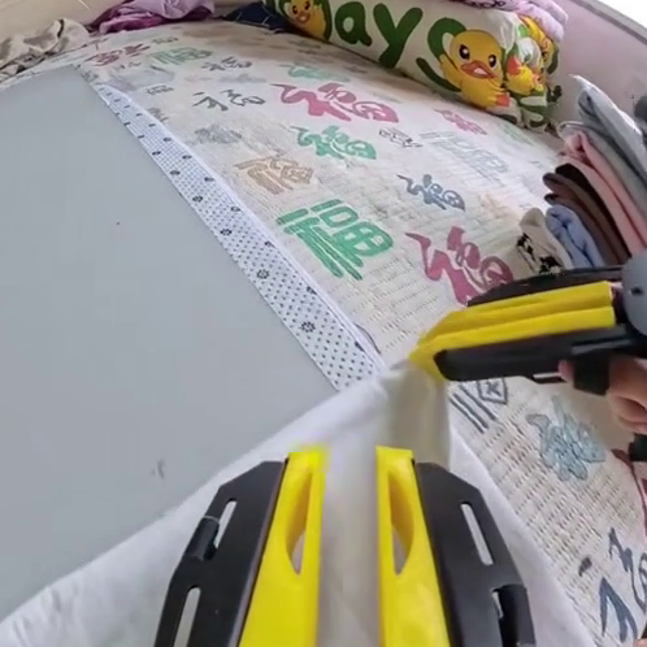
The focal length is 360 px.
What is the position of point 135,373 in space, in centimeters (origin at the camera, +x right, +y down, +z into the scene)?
(-11.7, 2.5, 21.1)

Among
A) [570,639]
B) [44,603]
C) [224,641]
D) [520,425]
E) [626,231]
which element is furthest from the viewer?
[626,231]

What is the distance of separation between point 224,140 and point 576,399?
1.594 feet

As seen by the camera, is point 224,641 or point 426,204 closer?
point 224,641

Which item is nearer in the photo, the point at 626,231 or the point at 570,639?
the point at 570,639

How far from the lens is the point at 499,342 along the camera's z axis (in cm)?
15.4

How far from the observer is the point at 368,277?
319 millimetres

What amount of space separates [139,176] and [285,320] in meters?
0.24

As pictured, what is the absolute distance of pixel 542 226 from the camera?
381 millimetres

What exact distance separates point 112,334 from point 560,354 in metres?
0.26

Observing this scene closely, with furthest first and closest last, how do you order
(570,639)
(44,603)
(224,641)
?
(570,639), (44,603), (224,641)

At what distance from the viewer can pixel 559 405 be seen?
27.6 cm

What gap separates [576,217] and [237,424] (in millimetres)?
405

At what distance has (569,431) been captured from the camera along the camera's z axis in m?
0.26

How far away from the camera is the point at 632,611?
16.3cm

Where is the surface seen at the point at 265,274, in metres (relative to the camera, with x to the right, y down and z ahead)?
(-0.045, -0.039, 0.289)

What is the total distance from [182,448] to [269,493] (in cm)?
11.6

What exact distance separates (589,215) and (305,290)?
0.32 metres

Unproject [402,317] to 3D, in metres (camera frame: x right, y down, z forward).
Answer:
(0.063, -0.006, 0.297)

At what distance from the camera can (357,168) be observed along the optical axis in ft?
1.45

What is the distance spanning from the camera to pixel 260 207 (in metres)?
0.35

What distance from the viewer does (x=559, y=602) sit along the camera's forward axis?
159 mm

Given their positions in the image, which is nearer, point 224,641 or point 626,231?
point 224,641
